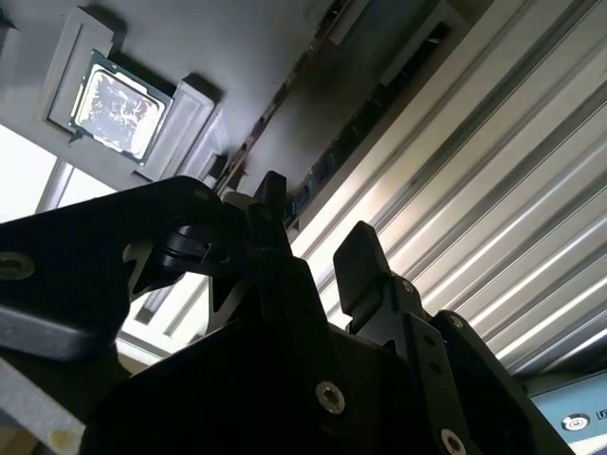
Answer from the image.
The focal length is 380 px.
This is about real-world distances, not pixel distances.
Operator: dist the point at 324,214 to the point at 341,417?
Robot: 15.5 cm.
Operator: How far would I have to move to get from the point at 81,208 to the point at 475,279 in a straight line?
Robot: 22.1 cm.
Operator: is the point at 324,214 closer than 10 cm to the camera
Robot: No.
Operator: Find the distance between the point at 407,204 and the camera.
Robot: 20.8 cm.
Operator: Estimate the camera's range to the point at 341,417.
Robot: 6.0 cm.
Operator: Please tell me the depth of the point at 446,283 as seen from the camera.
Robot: 23.5 cm.
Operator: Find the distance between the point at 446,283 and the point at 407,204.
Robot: 6.4 cm.
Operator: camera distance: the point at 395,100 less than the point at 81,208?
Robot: No.
